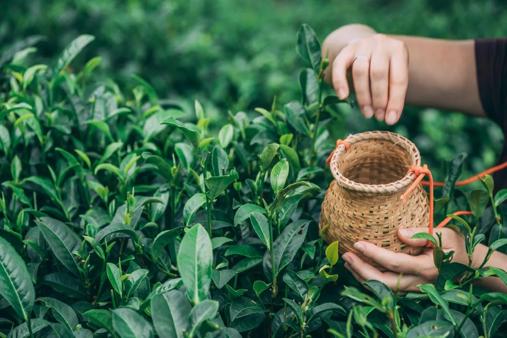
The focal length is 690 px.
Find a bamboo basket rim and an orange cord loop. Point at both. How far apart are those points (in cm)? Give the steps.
Bamboo basket rim: pixel (376, 187), depth ≈ 77.6 cm
Orange cord loop: pixel (418, 180), depth ≈ 79.4 cm
Offset in the image plane ≈ 5.2 cm
Depth offset = 79.4 − 77.6 = 1.8 cm
Straight-line distance = √(offset in the image plane² + depth offset²) = √(5.2² + 1.8²) = 5.5 cm
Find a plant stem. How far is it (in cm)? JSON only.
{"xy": [316, 122], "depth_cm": 91.8}
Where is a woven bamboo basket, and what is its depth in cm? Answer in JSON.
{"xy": [374, 193], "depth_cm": 77.9}
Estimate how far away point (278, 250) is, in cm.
81.7
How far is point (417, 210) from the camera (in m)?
0.824
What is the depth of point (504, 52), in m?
1.100
